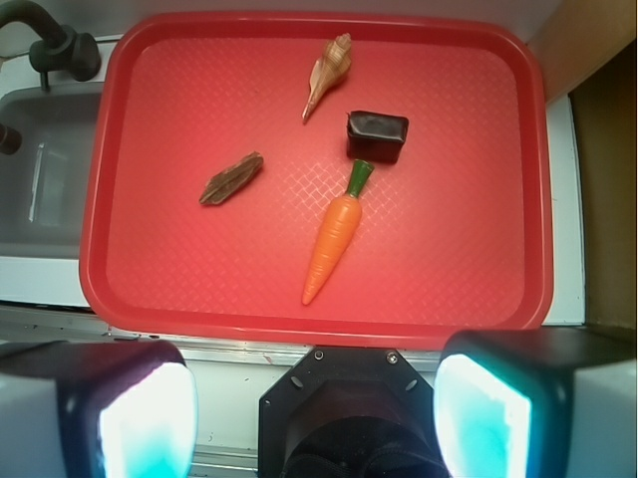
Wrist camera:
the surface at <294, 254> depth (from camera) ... 29 cm
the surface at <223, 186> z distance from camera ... 29 cm
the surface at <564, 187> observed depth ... 29 cm
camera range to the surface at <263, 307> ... 29 cm
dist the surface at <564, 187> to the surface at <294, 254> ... 26 cm
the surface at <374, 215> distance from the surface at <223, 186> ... 14 cm
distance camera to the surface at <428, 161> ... 30 cm
